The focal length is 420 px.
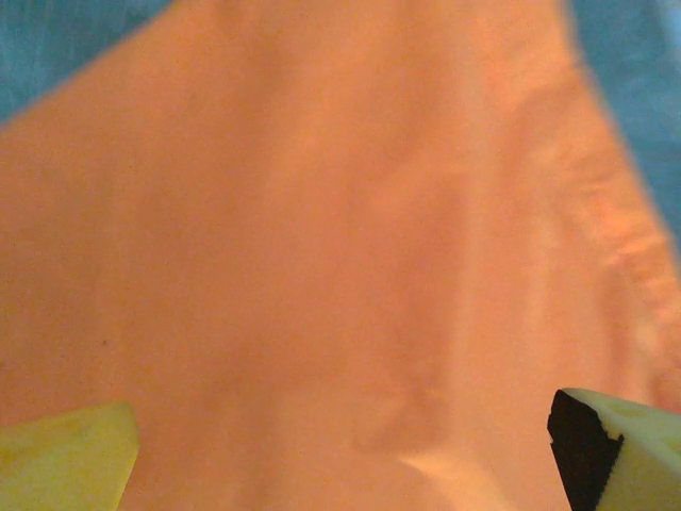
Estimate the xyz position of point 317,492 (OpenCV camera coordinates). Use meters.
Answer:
(-0.008, 0.106, 0.187)

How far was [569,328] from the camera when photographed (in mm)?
269

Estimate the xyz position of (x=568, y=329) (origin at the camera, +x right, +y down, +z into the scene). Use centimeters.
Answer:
(15.1, 4.7, 26.9)

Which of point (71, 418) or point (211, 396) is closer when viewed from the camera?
point (71, 418)

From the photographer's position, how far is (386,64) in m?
0.189

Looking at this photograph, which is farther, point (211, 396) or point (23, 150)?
point (211, 396)

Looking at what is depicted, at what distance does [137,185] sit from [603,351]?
29.4cm

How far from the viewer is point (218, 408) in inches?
6.21

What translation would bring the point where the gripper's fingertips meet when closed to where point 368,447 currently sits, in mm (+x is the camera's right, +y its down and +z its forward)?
(15, 58, 108)

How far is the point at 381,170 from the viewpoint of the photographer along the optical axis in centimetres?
19.3

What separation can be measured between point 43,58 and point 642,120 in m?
0.408

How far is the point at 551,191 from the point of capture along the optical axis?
0.272 m

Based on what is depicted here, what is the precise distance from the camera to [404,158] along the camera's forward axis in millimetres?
200

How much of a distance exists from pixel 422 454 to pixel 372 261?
0.111 m

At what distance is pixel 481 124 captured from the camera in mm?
229

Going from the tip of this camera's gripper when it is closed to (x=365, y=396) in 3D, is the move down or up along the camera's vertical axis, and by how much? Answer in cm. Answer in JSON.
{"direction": "down", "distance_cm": 3.2}

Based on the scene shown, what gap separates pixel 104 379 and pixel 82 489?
65mm

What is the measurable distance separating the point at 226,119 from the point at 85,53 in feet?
0.150

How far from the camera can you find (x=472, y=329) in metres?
0.238

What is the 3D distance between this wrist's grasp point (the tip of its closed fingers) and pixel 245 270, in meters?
0.080

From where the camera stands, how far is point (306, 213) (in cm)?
17.2

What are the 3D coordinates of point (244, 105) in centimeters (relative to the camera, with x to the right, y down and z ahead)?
(-3.4, -5.6, 15.4)

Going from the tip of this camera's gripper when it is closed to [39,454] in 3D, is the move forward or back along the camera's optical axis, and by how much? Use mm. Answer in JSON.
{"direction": "back", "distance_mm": 25}

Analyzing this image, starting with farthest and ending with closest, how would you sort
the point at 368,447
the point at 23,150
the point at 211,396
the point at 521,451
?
the point at 521,451
the point at 368,447
the point at 211,396
the point at 23,150

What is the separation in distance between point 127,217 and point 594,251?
0.279 m

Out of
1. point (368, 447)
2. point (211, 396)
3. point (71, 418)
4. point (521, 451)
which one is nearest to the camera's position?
point (71, 418)

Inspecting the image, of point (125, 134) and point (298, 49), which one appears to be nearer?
point (125, 134)
